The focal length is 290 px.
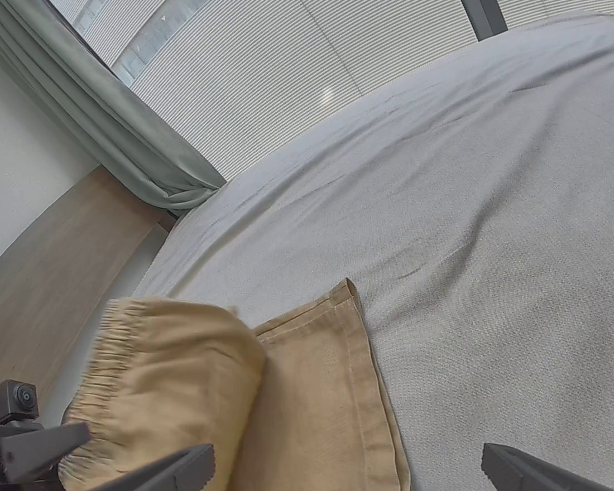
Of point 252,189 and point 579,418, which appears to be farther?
point 252,189

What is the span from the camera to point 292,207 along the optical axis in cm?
55.7

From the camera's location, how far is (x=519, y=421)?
0.115 meters

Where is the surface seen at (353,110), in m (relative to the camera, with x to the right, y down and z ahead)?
(0.144, -0.455, 0.939)

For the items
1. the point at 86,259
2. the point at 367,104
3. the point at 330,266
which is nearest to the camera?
the point at 330,266

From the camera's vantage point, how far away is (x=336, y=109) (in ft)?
3.893

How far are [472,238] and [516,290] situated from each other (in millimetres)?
71

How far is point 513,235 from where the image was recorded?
20.8 cm

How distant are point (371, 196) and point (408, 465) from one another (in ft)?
1.112

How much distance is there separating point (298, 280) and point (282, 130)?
105.6 cm

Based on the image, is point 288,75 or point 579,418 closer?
point 579,418

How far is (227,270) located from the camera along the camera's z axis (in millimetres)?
547

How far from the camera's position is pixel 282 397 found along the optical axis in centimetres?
24.3

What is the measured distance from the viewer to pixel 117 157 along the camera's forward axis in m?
1.181

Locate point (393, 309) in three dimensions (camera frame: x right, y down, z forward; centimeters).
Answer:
(7.4, 5.4, 23.6)

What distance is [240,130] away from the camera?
1278 mm

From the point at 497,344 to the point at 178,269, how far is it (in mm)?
816

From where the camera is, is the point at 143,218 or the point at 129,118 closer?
the point at 129,118

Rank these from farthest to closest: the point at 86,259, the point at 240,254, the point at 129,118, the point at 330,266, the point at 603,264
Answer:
1. the point at 129,118
2. the point at 86,259
3. the point at 240,254
4. the point at 330,266
5. the point at 603,264

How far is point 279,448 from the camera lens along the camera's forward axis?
205 mm

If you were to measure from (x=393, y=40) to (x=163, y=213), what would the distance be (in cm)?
126.1

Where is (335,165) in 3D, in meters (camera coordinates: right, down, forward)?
(0.055, -0.160, 0.582)

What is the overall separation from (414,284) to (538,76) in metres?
0.490
